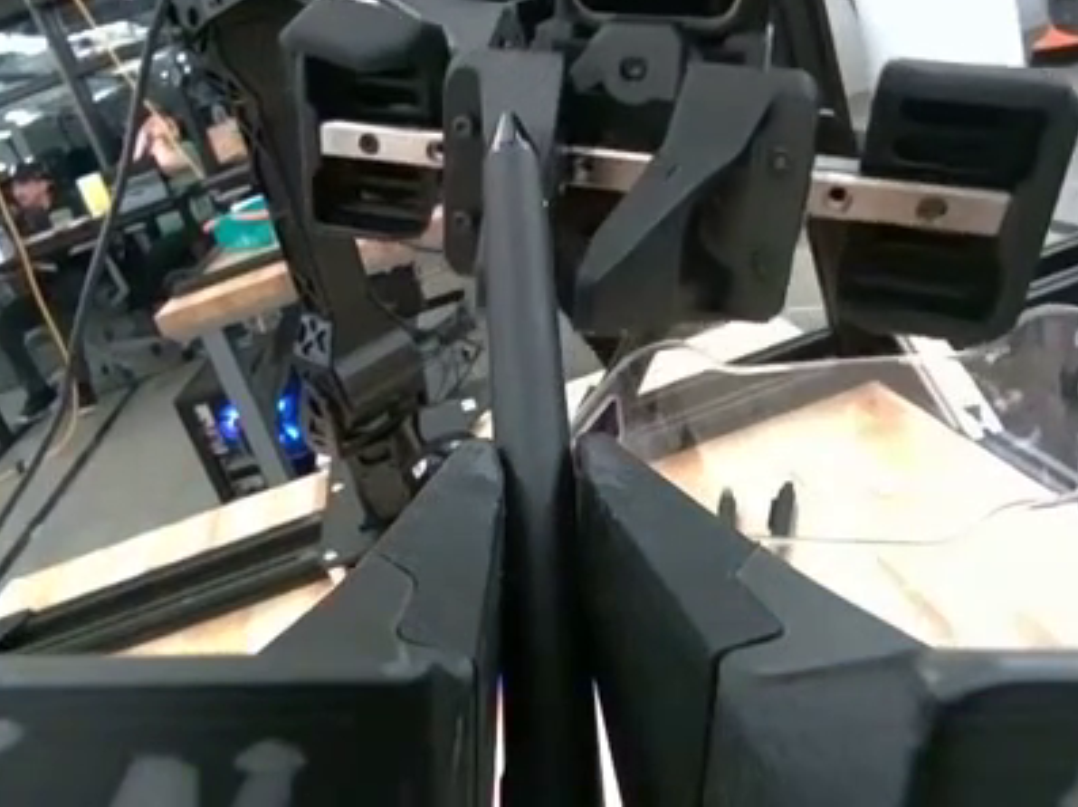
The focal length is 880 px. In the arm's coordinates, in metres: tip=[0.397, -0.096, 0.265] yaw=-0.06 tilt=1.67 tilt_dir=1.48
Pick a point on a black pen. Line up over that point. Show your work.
Black pen: pixel (509, 294)
Spot straight below the gripper: (532, 480)
Offset right in the picture: about 0.004 m
Offset up in the picture: about 0.016 m
Picture right, in the arm's axes = (cos(yaw), sin(yaw)) = (cos(-0.06), sin(-0.06)) = (0.998, -0.060)
Picture up, in the arm's axes = (-sin(yaw), cos(yaw)) = (0.060, 0.998)
Move = offset right * picture right + offset up * picture up = 0.004 * (0.998, -0.060) + 0.016 * (0.060, 0.998) = (0.005, 0.016) m
New position = tip + move = (0.397, -0.096) + (0.005, 0.016) = (0.402, -0.080) m
Distance to move = sqrt(0.005^2 + 0.016^2) = 0.017 m
Lined up to begin with (within 0.02 m)? 0.017 < 0.02, so yes
